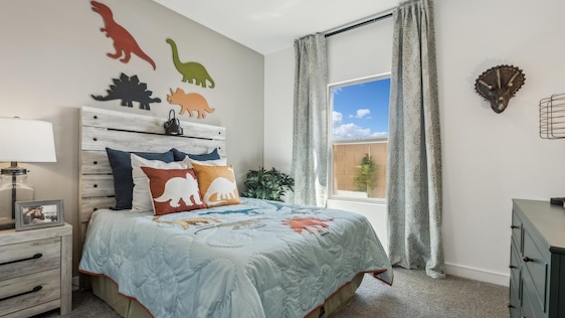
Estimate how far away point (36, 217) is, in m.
1.719
